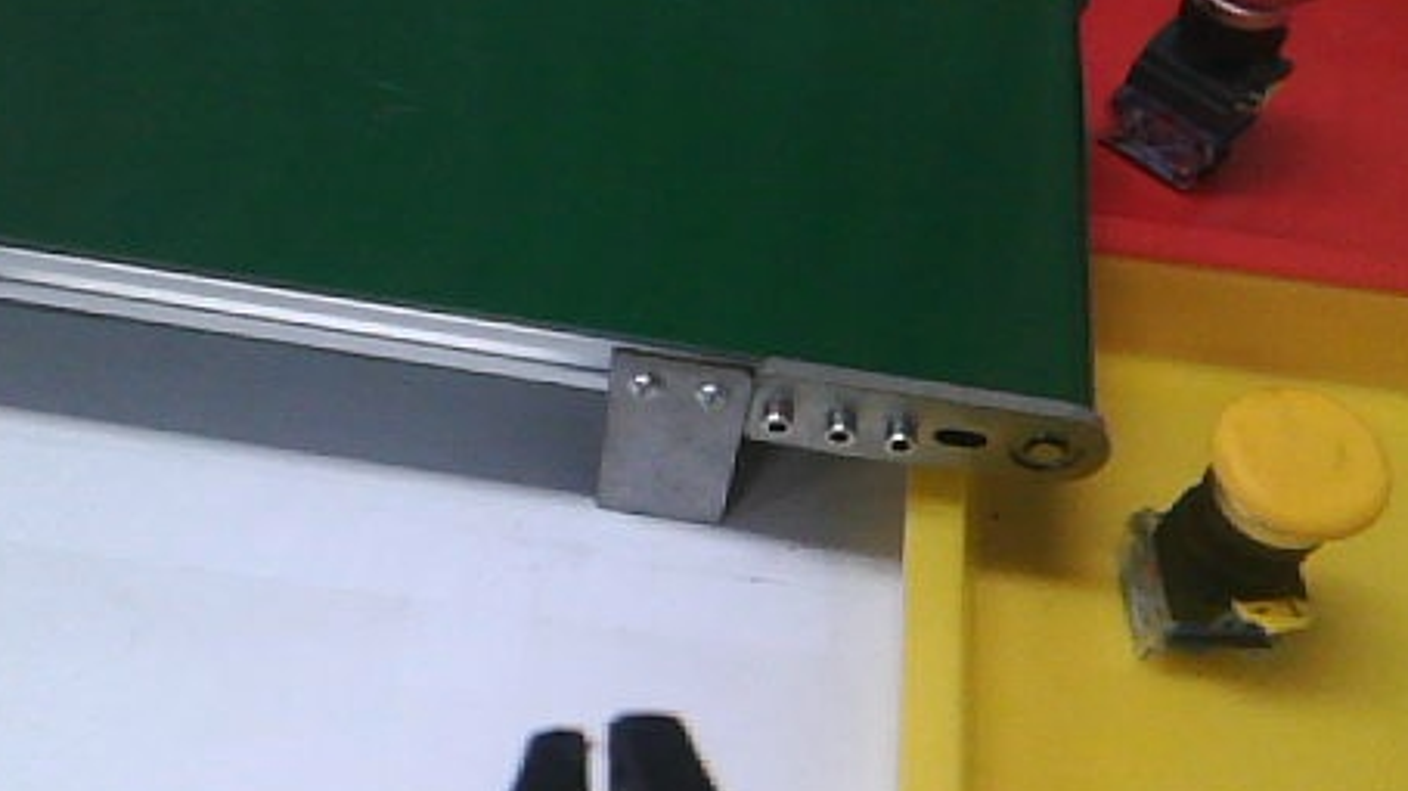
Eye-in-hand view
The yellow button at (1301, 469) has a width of 36 millimeters.
